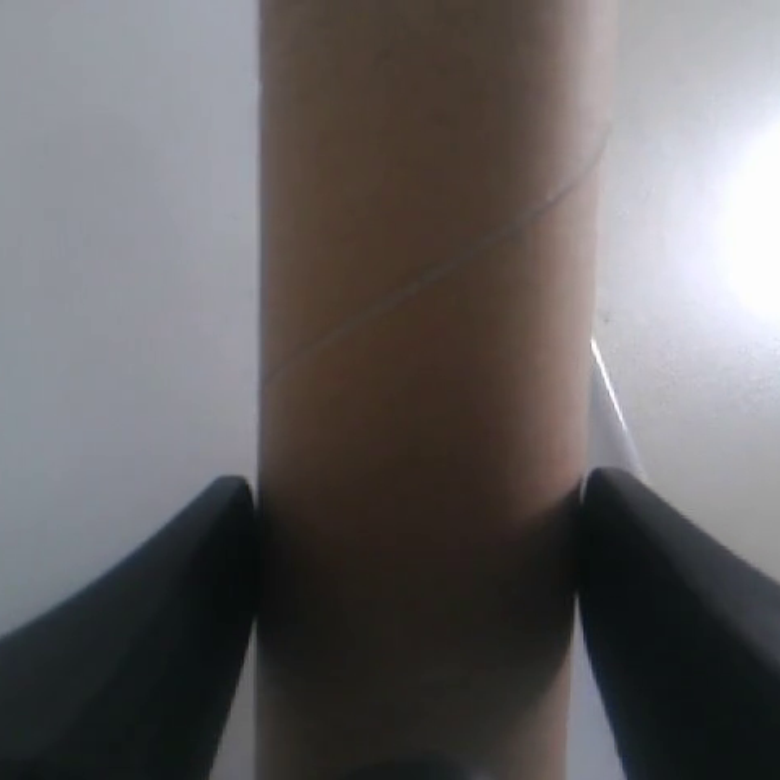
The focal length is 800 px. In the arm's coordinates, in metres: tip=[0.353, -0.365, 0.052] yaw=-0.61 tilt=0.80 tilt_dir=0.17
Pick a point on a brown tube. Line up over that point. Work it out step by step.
Brown tube: at (433, 129)
Going straight down, the gripper lands at: (429, 566)
Error right in the picture ≈ -0.022 m
Error up in the picture ≈ 0.052 m
Picture right, in the arm's axes = (cos(yaw), sin(yaw)) = (cos(-0.61), sin(-0.61)) = (0.820, -0.573)
Picture up, in the arm's axes = (-sin(yaw), cos(yaw)) = (0.573, 0.820)
Move = error right × picture right + error up × picture up = -0.022 × (0.820, -0.573) + 0.052 × (0.573, 0.820) = (0.012, 0.055) m
New position = tip + move = (0.353, -0.365) + (0.012, 0.055) = (0.365, -0.310) m
Length of the move = √(0.012² + 0.055²) = 0.056 m
Lined up already (within 0.02 m)? 0.056 ≥ 0.02, so no
